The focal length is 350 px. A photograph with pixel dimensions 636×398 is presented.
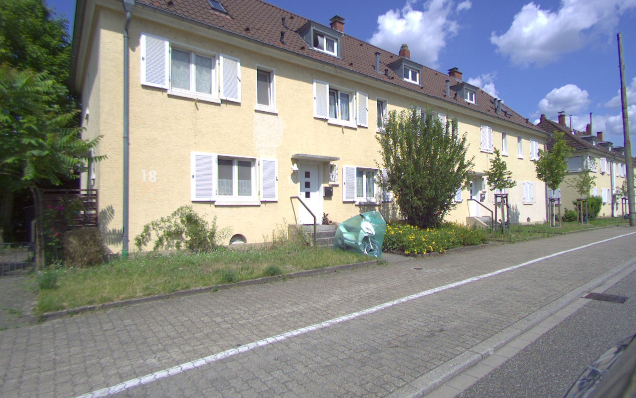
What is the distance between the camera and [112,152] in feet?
28.2

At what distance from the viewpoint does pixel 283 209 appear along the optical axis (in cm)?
1150

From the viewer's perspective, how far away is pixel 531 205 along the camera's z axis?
2315cm

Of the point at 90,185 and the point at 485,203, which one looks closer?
the point at 90,185

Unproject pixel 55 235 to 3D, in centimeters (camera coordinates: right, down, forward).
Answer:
(-604, 80, 803)

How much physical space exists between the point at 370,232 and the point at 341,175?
4206 mm

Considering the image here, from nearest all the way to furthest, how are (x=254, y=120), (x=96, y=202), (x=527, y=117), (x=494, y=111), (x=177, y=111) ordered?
(x=96, y=202) → (x=177, y=111) → (x=254, y=120) → (x=494, y=111) → (x=527, y=117)

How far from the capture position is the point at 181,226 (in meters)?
9.52

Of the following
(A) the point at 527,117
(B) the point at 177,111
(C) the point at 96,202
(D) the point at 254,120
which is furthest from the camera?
(A) the point at 527,117

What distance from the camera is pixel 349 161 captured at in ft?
43.9

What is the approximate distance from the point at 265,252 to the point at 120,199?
3.81 meters

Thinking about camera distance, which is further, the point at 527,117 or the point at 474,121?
the point at 527,117

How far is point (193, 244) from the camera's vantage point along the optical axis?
9.67 metres

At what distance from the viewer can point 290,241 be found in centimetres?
1056

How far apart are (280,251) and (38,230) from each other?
523cm

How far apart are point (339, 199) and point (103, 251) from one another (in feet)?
25.1

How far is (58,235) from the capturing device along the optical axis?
26.5 ft

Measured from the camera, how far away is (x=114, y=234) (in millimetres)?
8568

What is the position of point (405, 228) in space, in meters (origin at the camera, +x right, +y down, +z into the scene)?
(2.69, 0.86, 10.64)

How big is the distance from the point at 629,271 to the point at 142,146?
38.0 ft

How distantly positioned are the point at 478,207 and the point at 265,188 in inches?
532

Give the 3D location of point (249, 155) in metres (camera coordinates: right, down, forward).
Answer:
(-2.13, -1.32, 10.83)

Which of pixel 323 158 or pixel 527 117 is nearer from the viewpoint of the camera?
pixel 323 158
